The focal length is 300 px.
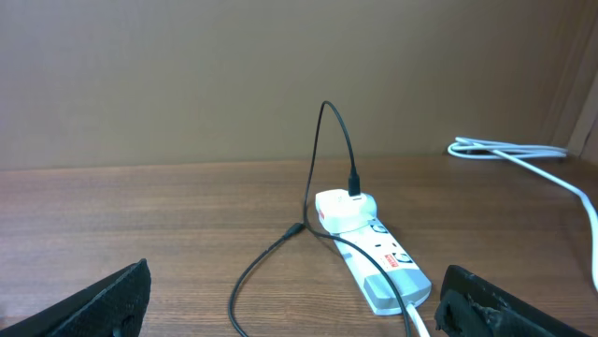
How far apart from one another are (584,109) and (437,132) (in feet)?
0.911

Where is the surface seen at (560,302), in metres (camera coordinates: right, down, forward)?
(0.259, 0.132, 0.294)

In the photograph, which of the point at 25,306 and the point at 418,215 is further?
the point at 418,215

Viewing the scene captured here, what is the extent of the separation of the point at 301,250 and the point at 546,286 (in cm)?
26.4

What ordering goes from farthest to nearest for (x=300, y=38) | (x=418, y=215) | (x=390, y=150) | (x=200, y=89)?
(x=390, y=150) > (x=200, y=89) > (x=300, y=38) > (x=418, y=215)

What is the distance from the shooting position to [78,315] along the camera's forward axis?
65 millimetres

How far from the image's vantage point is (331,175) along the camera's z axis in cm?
56.1

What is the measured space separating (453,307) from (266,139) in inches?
21.78

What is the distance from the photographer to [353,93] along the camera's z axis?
58.0cm

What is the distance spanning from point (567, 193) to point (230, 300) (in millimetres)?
531

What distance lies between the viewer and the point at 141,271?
90 millimetres

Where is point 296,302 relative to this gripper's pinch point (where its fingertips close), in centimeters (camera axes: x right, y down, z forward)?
(0.1, 10.4, 21.5)

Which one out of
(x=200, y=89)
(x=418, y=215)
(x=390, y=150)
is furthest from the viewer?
(x=390, y=150)

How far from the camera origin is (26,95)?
1.910 feet

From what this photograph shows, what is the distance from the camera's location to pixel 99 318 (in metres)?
0.071

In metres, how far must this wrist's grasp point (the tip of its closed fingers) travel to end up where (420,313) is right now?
0.255

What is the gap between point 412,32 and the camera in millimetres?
532

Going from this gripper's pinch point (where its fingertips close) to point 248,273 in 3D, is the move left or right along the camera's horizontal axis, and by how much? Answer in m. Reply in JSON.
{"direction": "left", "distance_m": 0.055}

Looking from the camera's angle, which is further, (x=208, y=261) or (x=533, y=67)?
(x=533, y=67)

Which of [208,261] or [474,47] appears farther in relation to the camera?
[474,47]

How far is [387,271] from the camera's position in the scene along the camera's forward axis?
1.006ft

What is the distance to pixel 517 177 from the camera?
527mm

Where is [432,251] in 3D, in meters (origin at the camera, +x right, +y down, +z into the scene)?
(0.166, 0.102, 0.369)

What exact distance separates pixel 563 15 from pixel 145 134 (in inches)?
31.46

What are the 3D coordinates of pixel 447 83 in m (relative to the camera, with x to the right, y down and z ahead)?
(0.287, -0.159, 0.572)

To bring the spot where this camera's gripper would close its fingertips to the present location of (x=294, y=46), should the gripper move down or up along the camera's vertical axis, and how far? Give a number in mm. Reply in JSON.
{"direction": "up", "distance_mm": 253}

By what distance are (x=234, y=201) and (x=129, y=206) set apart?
17.4 cm
